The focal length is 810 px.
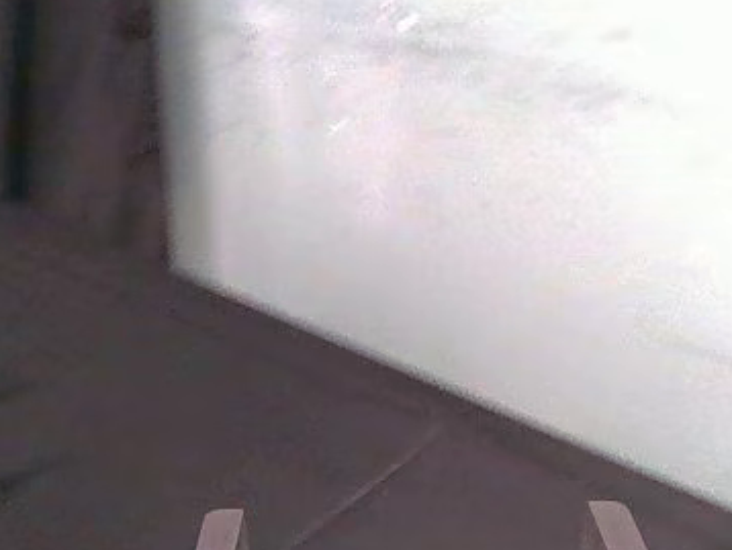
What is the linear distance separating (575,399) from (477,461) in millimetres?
358

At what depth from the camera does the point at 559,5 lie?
2.258ft

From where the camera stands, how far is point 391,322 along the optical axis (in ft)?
3.013

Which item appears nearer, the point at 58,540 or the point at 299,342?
the point at 58,540

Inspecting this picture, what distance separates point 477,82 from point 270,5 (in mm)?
278

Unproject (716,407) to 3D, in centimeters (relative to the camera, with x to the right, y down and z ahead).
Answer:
(30.1, 11.4, 68.3)

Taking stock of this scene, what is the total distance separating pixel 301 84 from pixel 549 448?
57.2 cm

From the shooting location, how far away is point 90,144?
2.941 ft

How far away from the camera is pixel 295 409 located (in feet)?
1.626

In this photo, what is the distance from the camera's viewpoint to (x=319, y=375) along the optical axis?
1.752ft

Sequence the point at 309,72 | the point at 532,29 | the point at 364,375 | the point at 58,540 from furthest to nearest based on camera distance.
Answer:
the point at 309,72 → the point at 532,29 → the point at 364,375 → the point at 58,540

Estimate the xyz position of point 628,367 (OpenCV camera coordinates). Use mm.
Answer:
(239, 84, 729)

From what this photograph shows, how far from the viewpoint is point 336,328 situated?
38.72 inches

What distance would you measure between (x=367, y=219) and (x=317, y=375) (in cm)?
38.8

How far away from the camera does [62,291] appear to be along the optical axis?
0.640m

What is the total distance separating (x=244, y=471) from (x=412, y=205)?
0.466 metres

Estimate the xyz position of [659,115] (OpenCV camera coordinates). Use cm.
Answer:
(23.3, -12.5, 65.5)

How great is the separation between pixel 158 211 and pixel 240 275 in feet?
0.480

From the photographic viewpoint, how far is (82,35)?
854 millimetres

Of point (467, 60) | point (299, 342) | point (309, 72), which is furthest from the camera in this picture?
point (309, 72)

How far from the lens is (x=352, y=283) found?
941mm

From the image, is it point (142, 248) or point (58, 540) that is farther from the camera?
point (142, 248)

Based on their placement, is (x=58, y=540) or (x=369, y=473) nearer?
(x=58, y=540)
